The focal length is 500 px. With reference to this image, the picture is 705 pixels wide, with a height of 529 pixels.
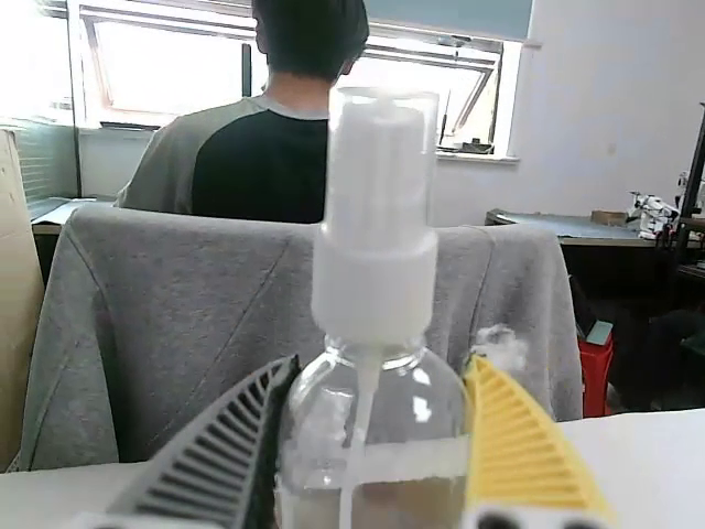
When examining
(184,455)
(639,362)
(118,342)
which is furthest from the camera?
(639,362)

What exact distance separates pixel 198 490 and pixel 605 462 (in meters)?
0.51

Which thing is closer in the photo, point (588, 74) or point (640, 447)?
point (640, 447)

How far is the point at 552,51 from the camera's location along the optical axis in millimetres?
2808

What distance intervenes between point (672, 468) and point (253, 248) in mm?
467

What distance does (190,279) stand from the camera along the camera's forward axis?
45.8 centimetres

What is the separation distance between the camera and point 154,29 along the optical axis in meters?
2.46

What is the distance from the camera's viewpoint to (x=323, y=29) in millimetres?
722

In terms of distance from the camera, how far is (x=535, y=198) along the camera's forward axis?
300.9 centimetres

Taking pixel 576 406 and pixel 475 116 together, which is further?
pixel 475 116

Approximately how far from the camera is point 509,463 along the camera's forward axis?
111 mm

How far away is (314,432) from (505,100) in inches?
118.61

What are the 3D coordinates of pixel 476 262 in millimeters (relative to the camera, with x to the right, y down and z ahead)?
(127, -3, 515)

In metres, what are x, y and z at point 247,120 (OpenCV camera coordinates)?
(-0.158, -0.215, 0.735)

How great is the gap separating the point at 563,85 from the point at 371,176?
3.17 metres

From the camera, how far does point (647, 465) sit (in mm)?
498

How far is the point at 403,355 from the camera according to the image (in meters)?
0.13

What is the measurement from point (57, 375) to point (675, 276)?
2.33 m

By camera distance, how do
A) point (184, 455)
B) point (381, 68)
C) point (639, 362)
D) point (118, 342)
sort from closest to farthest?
point (184, 455), point (118, 342), point (639, 362), point (381, 68)

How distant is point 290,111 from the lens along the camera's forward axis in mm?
762

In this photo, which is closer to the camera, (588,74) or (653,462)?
(653,462)

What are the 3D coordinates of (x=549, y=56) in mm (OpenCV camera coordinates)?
(1099, -1179, 2813)

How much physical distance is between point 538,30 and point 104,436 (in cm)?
299.9
